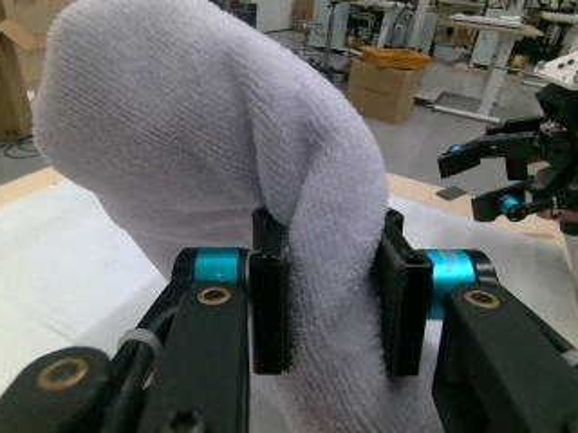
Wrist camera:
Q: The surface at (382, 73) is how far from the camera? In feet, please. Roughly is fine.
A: Roughly 9 feet
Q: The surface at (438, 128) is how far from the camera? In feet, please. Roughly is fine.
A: Roughly 9 feet
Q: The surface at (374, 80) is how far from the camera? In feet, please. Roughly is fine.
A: Roughly 9 feet
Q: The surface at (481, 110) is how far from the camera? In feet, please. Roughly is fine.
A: Roughly 10 feet
